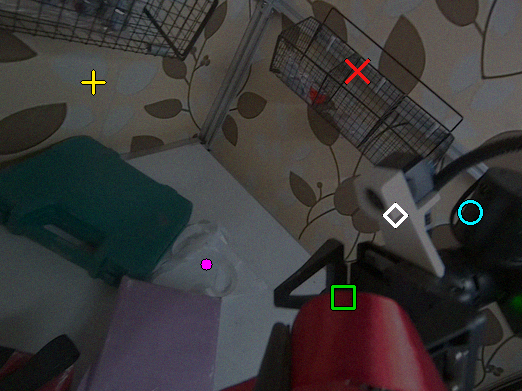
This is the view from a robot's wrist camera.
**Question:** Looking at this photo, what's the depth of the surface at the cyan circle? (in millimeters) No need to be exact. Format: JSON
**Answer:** {"estimate_mm": 223}

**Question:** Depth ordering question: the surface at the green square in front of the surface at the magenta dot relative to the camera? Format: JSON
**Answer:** {"estimate": true}

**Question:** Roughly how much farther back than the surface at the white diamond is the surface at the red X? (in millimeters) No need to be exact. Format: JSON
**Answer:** {"estimate_mm": 381}

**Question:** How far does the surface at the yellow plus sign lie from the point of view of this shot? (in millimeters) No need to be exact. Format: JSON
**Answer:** {"estimate_mm": 491}

